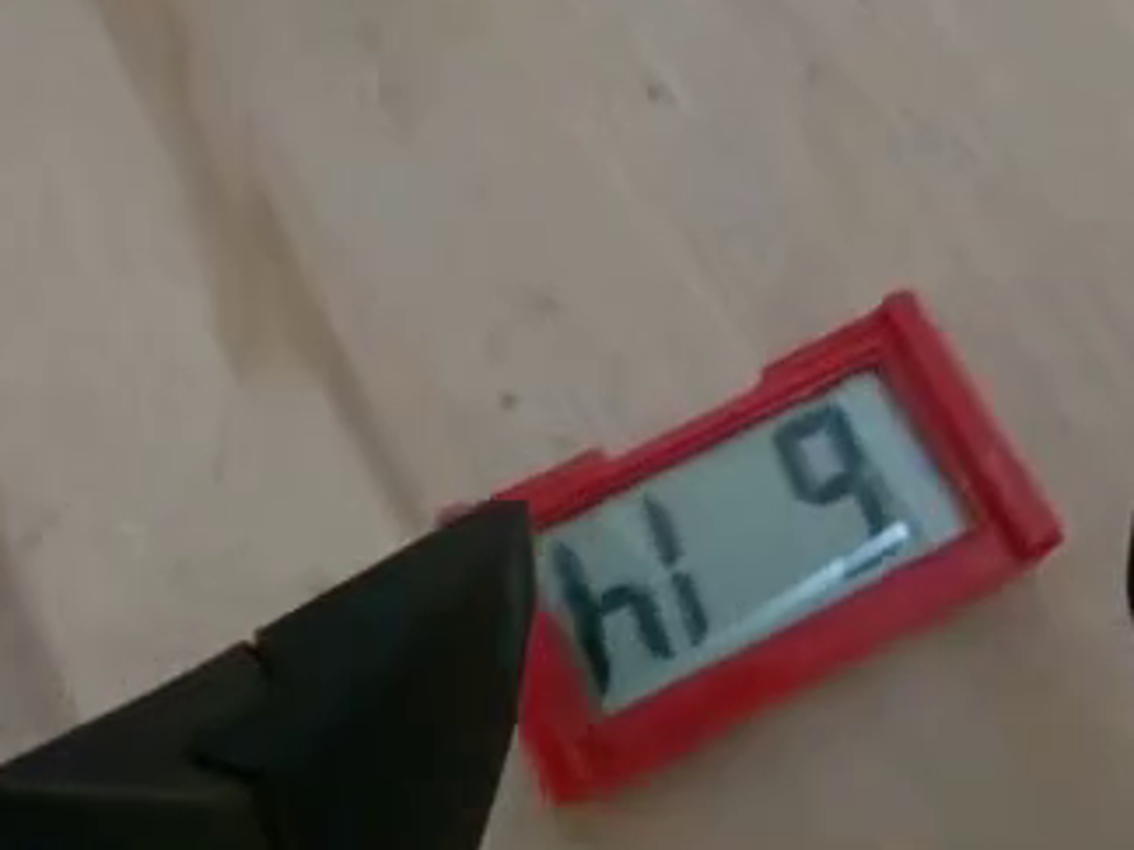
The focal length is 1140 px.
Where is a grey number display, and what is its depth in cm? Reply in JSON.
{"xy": [768, 557], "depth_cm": 12.7}
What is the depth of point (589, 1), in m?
0.17
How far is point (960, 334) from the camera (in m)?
0.15
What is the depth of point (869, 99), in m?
0.16
